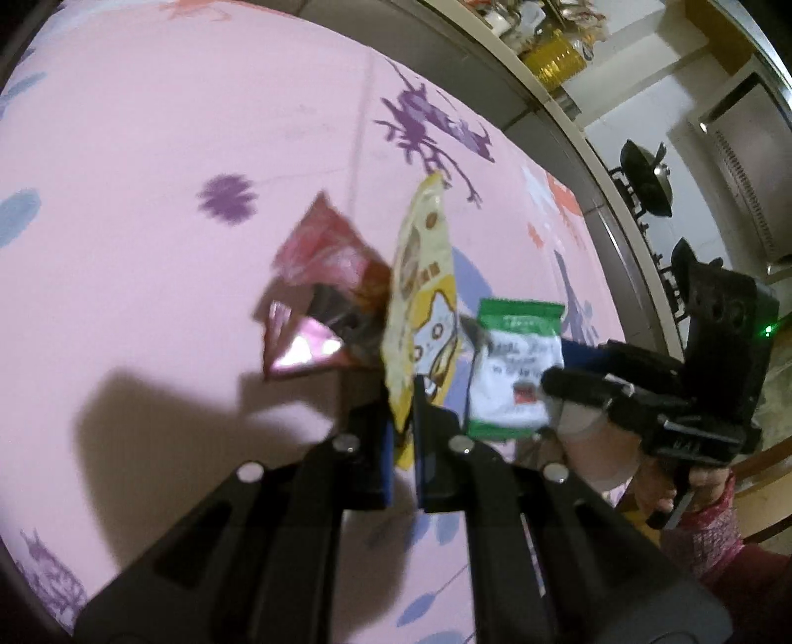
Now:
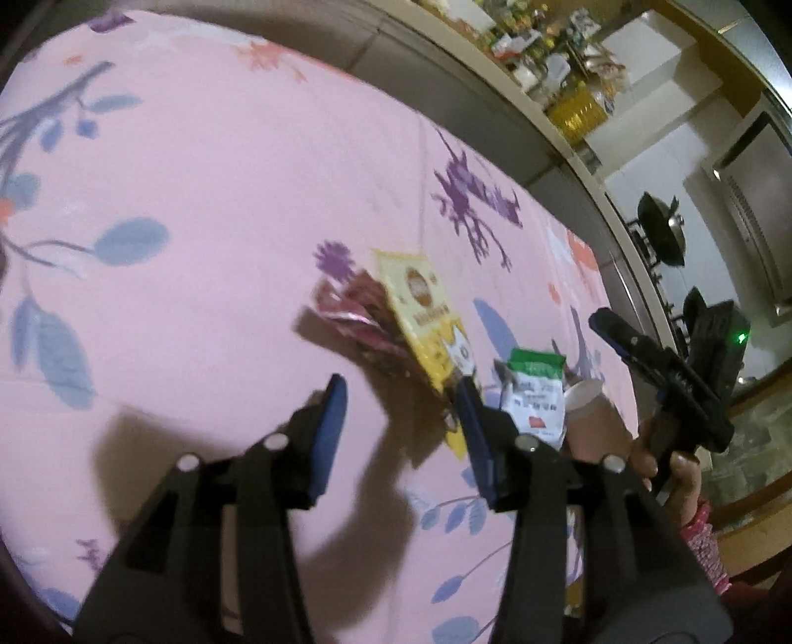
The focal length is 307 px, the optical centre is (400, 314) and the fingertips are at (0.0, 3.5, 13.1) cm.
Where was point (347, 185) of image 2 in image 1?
[260, 110]
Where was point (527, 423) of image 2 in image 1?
[511, 397]
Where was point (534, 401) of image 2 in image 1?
[521, 367]
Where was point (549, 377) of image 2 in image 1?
[540, 334]
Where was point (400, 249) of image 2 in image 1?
[324, 176]
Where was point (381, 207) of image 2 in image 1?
[305, 133]
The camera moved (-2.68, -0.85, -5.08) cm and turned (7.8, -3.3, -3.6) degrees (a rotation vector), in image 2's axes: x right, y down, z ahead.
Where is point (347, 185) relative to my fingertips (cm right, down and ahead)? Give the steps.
Match in image 1: (260, 110)
Lens distortion: too large to triangulate
Depth ≈ 19.9 cm
Right of the camera ≈ -3.7 cm
Down from the camera ≈ -9.1 cm
Offset = (right, down, depth) - fingertips = (-3.7, -9.1, 19.9) - (0.0, 3.5, 13.1) = (-3.7, -12.6, 6.8) cm
Would closing now pinch that exact spot? no
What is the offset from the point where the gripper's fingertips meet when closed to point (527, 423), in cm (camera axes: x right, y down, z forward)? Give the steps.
Match in image 1: (511, 397)
Lens distortion: too large to triangulate
Depth ≈ 19.7 cm
Right of the camera ≈ 9.2 cm
Down from the camera ≈ 7.9 cm
Offset = (right, down, depth) - fingertips = (9.2, 7.9, 19.7) - (0.0, 3.5, 13.1) = (9.2, 4.4, 6.6) cm
Would closing now pinch that exact spot? no
